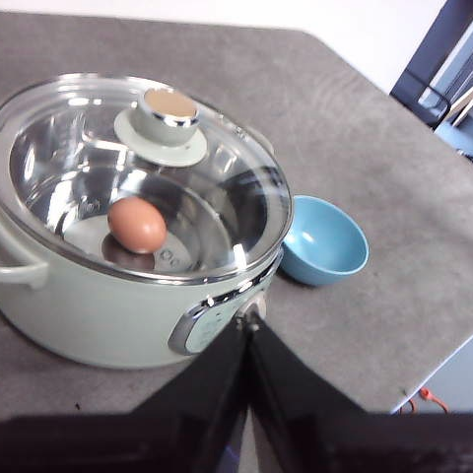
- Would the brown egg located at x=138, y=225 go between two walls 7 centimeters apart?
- yes
